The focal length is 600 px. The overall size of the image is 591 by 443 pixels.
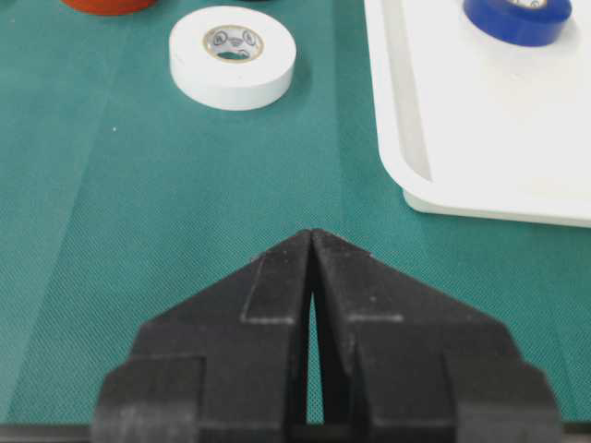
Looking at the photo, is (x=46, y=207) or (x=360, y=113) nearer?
(x=46, y=207)

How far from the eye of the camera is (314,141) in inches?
13.32

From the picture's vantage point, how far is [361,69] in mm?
382

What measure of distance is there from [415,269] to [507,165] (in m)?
0.098

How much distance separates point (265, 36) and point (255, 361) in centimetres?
30.2

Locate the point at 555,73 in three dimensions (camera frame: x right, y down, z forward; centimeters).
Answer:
(17.5, -10.4, 39.7)

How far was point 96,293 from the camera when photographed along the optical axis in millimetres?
266

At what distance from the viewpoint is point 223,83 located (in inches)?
12.91

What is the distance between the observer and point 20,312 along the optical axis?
25.6 cm

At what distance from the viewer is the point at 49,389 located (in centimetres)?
23.9

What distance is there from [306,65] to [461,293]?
0.176 m

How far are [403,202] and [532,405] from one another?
9.75 inches

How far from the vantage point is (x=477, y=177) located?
336 millimetres

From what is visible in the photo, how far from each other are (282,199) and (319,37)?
0.467 feet

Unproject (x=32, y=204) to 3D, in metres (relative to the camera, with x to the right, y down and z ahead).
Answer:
(-0.125, -0.012, 0.290)

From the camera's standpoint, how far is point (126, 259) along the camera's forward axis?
0.278 meters

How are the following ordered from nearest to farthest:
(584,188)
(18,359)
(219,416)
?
(219,416), (18,359), (584,188)

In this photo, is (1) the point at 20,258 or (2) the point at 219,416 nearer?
(2) the point at 219,416

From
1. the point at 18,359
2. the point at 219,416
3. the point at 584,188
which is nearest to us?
the point at 219,416

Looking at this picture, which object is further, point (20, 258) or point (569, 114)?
point (569, 114)

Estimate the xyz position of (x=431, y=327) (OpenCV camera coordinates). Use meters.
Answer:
(0.021, 0.015, 0.091)

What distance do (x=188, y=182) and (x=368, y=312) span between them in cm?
23.3

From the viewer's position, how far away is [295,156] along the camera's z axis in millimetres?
330
